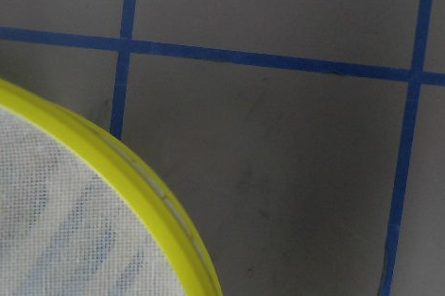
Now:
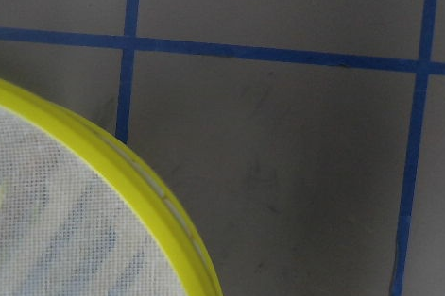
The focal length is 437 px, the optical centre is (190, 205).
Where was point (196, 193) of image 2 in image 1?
[188, 196]
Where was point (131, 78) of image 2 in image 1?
[126, 80]
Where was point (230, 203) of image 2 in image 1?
[221, 207]
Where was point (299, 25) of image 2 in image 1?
[294, 32]
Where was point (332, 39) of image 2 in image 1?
[326, 46]
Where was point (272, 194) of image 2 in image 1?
[263, 199]
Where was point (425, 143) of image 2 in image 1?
[416, 152]
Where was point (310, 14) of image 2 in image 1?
[305, 22]
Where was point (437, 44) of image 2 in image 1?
[430, 55]
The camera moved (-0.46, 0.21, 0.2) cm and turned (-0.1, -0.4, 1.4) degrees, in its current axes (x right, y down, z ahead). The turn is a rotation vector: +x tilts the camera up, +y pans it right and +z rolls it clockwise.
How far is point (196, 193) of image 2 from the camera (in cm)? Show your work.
Match in image 1: (188, 196)
Lens distortion: small
Without the rotation = (188, 196) rotated by (0.1, 0.4, -1.4) degrees = (191, 195)
Disparity in x = 191 - 196 = -5 px, too small to triangulate
Estimated depth ≈ 36.0 cm
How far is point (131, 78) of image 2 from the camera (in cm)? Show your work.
Match in image 1: (126, 80)
Lens distortion: small
Without the rotation = (126, 80) rotated by (0.1, 0.4, -1.4) degrees = (126, 81)
Disparity in x = 126 - 131 = -5 px, too small to triangulate
Estimated depth ≈ 35.4 cm
